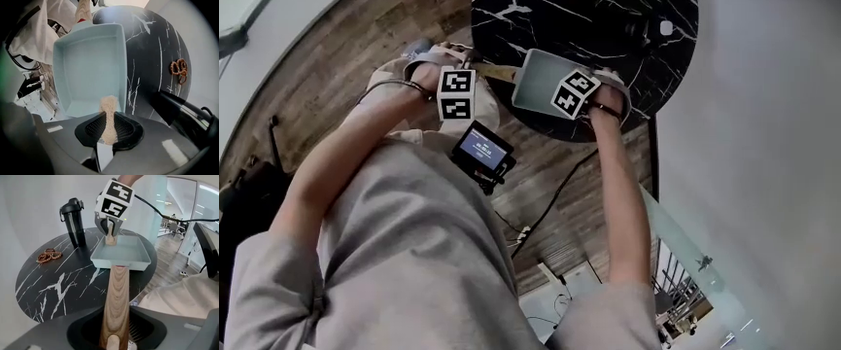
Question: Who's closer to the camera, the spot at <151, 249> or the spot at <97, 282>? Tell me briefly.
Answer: That's the spot at <97, 282>.

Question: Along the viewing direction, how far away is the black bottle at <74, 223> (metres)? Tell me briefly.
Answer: It's roughly 0.270 meters from the lens.

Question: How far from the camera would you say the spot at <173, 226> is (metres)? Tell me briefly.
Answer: Estimated at 2.703 meters.

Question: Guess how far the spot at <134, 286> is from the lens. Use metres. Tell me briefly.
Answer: Depth: 0.152 meters.

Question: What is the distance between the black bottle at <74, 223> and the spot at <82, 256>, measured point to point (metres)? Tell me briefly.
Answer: That's roughly 0.154 meters.

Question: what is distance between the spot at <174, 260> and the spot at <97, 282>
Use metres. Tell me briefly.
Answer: They're about 2.011 meters apart.

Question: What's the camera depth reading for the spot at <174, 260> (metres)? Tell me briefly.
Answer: It's about 1.327 meters away.

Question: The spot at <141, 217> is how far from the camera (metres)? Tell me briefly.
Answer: It's 1.374 meters away.

